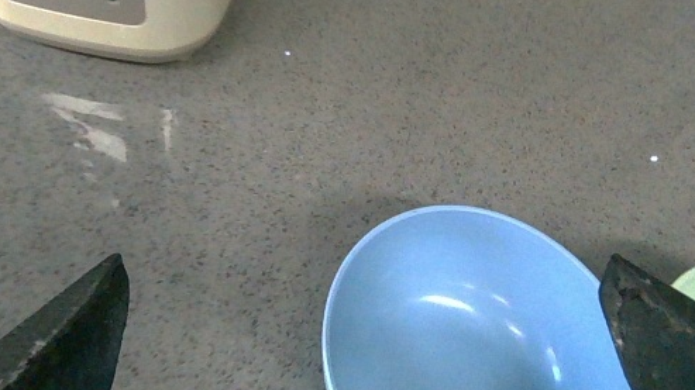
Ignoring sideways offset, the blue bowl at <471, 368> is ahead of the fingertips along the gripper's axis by 4.0 inches.
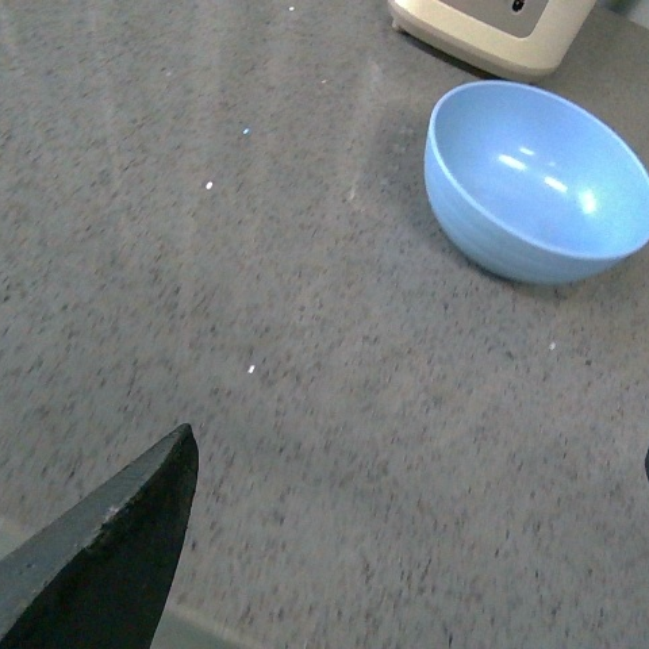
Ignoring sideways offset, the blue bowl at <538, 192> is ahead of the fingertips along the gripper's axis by 10.7 inches.
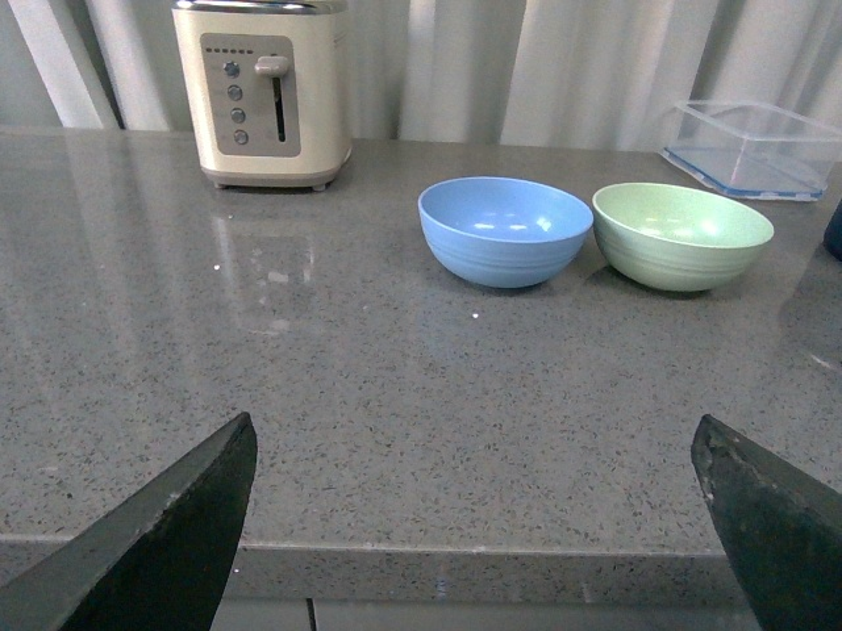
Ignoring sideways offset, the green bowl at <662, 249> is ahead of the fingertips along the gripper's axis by 10.6 inches.
